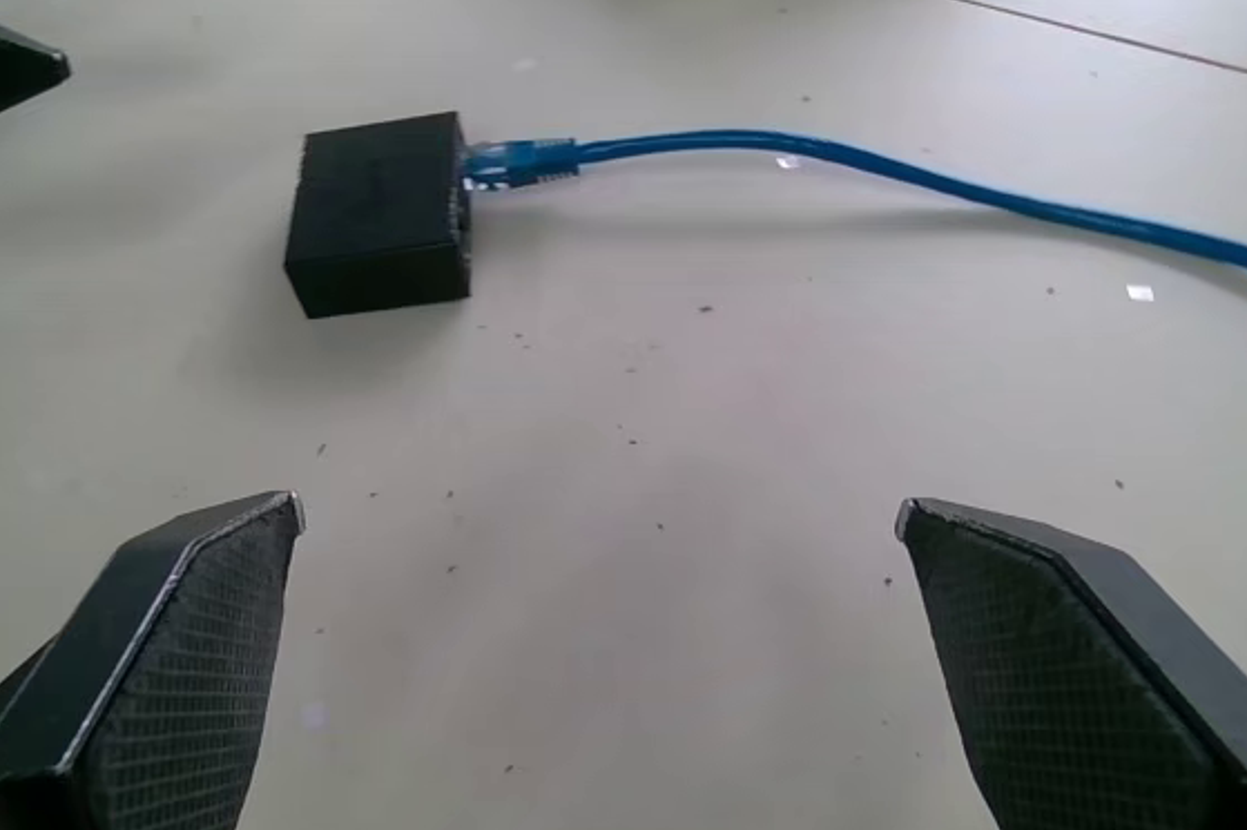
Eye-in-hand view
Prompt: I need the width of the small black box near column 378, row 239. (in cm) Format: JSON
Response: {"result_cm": 4.6}

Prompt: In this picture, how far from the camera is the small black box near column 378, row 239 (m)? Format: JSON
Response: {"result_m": 0.221}

